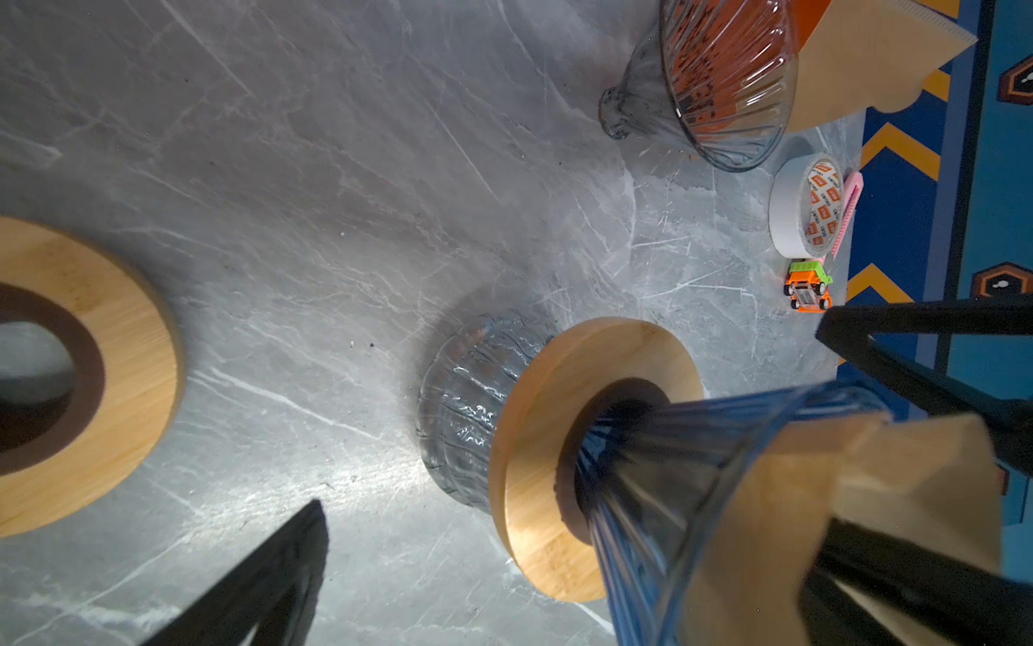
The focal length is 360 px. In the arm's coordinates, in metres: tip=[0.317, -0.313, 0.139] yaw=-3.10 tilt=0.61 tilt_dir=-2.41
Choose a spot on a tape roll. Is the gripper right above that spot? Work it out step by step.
Tape roll: at (798, 218)
Where the gripper would land: (393, 394)
Gap right in the image ≈ 0.362 m
Gap up in the image ≈ 0.112 m
Image right, in the arm's axes = (cos(yaw), sin(yaw)) = (cos(-3.10), sin(-3.10)) = (-0.999, -0.042)
Image up, in the arm's axes = (-sin(yaw), cos(yaw)) = (0.042, -0.999)
Move = gap right * image right + gap up * image up = 0.362 * (-0.999, -0.042) + 0.112 * (0.042, -0.999) = (-0.357, -0.127) m
Target = tip + move = (0.317, -0.313) + (-0.357, -0.127) = (-0.040, -0.440) m
Length of the move = sqrt((-0.357)^2 + (-0.127)^2) = 0.379 m
Lined up (within 0.02 m)? 0.379 >= 0.02, so no
